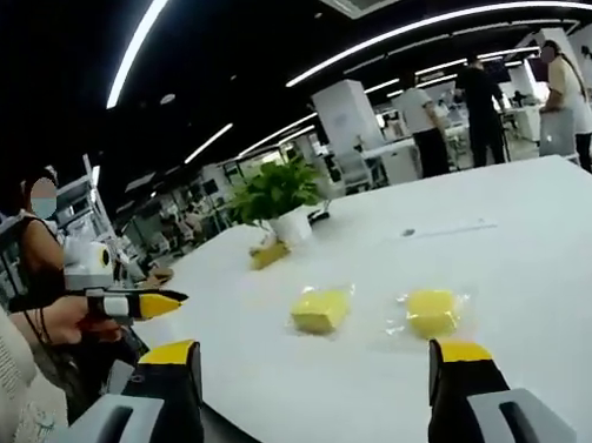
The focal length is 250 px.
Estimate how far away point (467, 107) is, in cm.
213.3
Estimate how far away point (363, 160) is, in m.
3.494
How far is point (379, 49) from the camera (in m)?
4.026
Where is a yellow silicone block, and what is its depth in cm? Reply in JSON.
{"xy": [319, 310], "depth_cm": 42.9}
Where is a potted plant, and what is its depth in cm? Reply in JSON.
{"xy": [272, 197], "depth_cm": 80.4}
